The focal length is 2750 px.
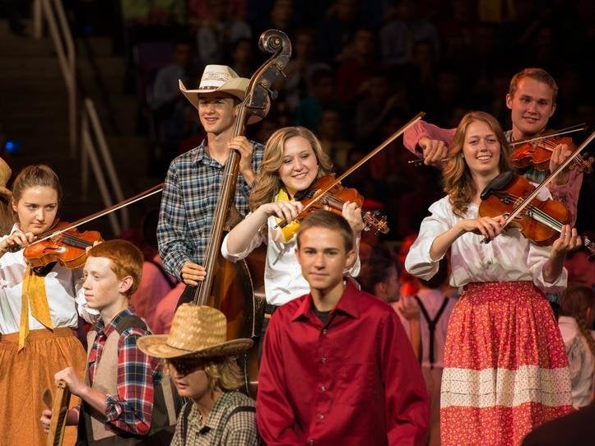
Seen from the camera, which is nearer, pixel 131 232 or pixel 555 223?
pixel 555 223

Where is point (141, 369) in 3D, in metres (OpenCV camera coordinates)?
(-0.61, 0.57, 10.64)

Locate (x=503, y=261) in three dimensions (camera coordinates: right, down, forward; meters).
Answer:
(0.83, 0.16, 11.15)

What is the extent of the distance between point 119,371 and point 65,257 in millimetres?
1501

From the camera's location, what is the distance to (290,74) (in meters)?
24.1

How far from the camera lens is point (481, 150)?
11339 millimetres

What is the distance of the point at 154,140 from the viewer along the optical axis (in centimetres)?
2378

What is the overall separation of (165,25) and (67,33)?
152cm

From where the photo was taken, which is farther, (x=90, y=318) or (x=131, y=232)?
(x=131, y=232)

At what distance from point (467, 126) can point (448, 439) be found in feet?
4.37

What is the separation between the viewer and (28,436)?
12298 mm

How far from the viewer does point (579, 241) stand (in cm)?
1060

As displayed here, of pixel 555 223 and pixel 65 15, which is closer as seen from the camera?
pixel 555 223

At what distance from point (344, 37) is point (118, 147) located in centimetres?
240

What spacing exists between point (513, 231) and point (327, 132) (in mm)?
10999

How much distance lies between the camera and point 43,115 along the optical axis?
84.0 ft

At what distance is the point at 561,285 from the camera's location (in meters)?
11.2

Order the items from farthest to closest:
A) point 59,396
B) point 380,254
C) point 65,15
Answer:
point 65,15, point 380,254, point 59,396

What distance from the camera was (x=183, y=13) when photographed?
2629 cm

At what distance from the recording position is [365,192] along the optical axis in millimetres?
20758

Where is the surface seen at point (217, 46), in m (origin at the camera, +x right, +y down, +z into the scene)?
(-0.72, -1.59, 24.68)

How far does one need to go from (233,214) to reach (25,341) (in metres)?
1.19

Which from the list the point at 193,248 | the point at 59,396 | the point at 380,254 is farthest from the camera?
the point at 380,254
